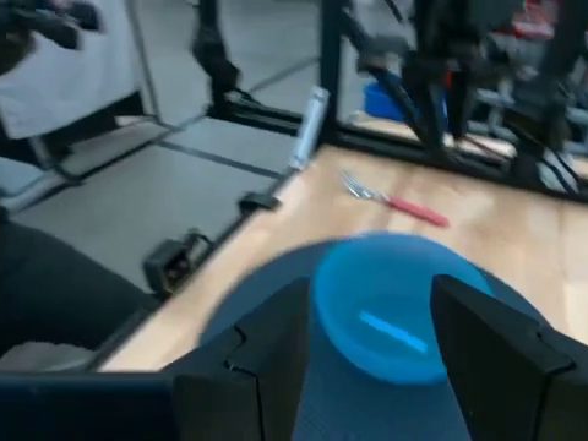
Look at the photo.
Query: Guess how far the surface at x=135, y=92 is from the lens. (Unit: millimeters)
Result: 2668
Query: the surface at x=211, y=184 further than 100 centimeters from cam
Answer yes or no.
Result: yes
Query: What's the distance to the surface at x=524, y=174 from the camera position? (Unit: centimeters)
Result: 62.4
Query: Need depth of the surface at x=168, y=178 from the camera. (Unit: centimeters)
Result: 229.7
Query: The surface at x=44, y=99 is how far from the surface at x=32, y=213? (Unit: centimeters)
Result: 57.6
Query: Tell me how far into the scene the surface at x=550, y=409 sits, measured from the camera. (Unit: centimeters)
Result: 5.3
